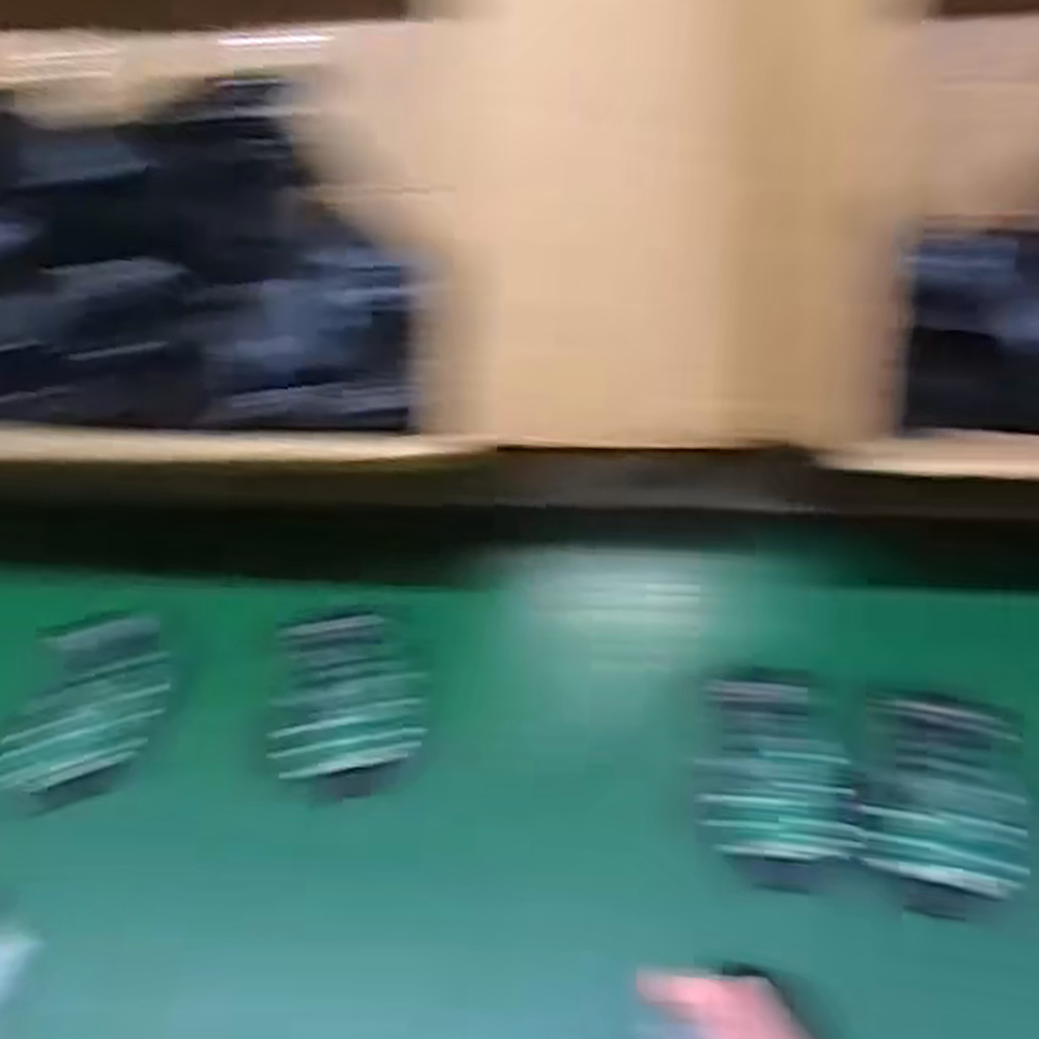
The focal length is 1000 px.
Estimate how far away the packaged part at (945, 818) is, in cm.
48.4
